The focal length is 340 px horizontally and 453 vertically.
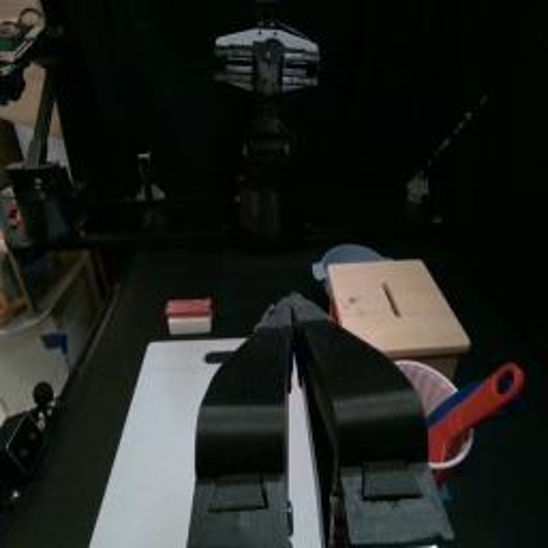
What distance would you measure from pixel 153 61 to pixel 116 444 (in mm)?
656

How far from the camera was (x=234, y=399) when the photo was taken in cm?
7.6

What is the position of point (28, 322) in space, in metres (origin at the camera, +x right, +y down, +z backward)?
(-0.588, 0.085, -0.788)

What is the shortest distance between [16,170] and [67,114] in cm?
19.1

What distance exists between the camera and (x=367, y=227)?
819 mm

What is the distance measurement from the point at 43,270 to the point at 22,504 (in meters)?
0.56

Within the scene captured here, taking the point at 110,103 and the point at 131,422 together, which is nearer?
the point at 131,422

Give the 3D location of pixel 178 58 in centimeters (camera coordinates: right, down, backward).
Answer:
(-23.4, -38.8, -79.8)

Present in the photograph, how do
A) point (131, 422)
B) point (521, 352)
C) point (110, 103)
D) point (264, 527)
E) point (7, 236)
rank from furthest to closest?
1. point (110, 103)
2. point (7, 236)
3. point (521, 352)
4. point (131, 422)
5. point (264, 527)

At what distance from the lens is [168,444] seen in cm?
43.0

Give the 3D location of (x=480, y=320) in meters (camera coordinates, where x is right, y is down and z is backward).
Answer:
(0.368, 0.061, -0.599)

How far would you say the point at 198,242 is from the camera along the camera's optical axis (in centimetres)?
77.4

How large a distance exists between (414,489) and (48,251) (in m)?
0.88

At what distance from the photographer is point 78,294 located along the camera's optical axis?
34.94 inches

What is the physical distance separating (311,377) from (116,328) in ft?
1.83

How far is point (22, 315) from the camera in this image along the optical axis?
2.627 feet

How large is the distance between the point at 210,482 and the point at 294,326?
0.06m

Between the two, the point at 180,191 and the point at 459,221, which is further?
the point at 180,191

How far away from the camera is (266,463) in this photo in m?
0.07

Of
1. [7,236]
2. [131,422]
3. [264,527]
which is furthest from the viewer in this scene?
[7,236]

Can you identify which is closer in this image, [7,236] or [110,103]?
[7,236]

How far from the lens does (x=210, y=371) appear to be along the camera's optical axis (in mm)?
517

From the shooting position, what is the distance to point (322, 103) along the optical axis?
84.9 cm
